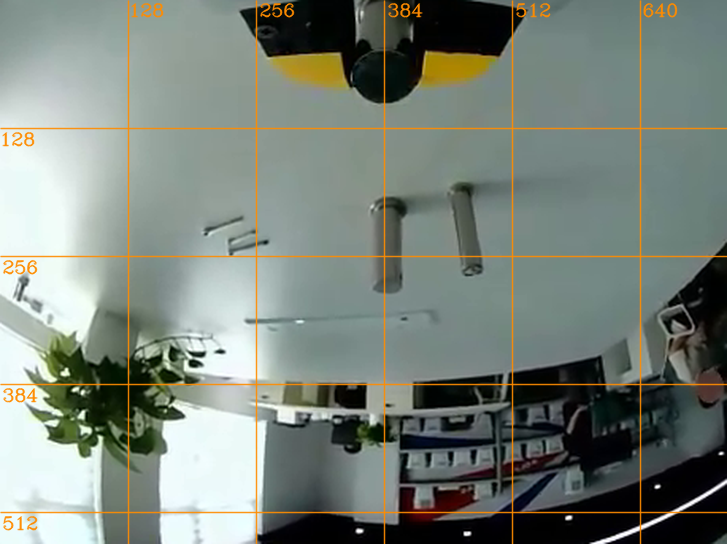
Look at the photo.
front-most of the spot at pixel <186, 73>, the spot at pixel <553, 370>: spot at pixel <186, 73>
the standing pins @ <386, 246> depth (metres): 0.22
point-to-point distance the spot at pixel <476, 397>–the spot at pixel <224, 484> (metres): 3.41
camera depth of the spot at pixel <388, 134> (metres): 0.18
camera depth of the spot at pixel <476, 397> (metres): 4.22
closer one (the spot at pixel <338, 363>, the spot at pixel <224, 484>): spot at pixel <338, 363>
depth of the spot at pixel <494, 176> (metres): 0.21
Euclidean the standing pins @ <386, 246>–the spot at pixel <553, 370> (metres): 5.34
